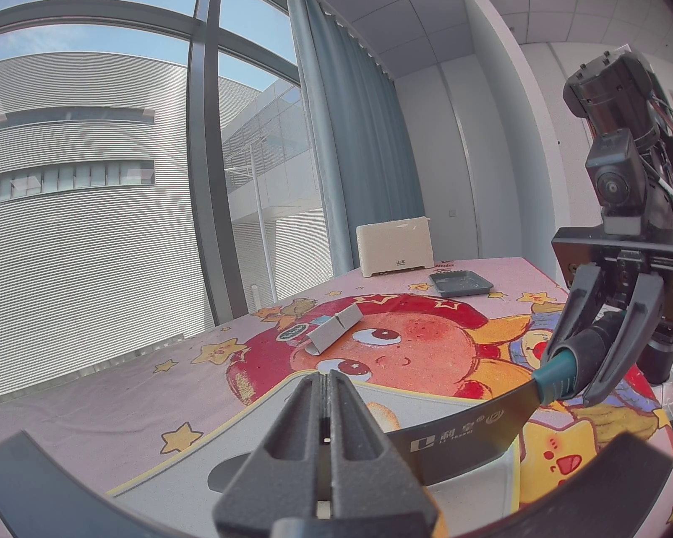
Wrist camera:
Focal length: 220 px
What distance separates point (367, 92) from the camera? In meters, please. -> approx. 1.539 m
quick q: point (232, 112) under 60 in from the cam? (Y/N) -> Y
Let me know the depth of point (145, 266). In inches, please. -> approx. 22.0 in
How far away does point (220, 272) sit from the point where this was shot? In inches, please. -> approx. 26.2 in
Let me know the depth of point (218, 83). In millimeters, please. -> approx. 593 mm
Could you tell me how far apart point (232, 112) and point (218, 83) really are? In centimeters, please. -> approx. 19.9 cm
